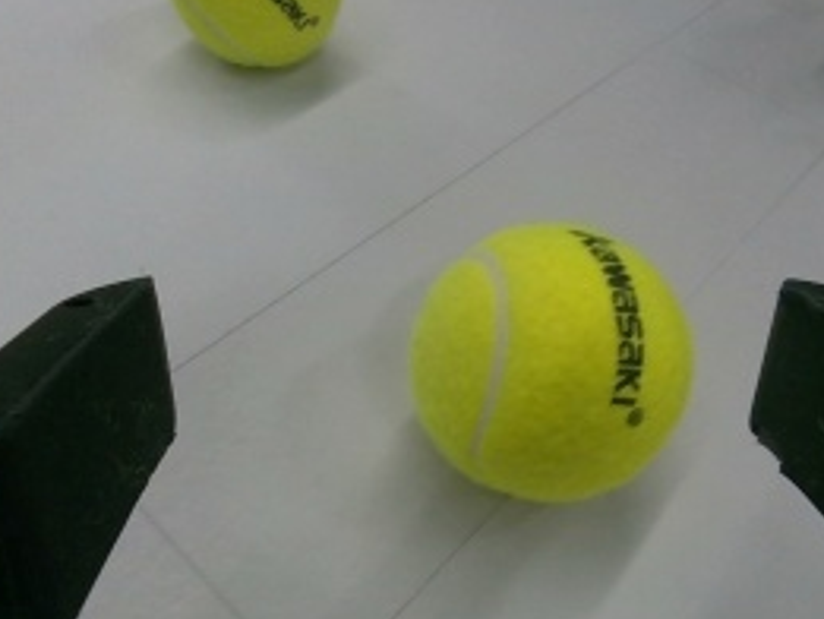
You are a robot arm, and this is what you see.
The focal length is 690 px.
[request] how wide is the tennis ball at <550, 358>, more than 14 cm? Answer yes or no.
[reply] no
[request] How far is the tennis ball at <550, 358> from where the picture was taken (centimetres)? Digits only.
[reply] 13.8
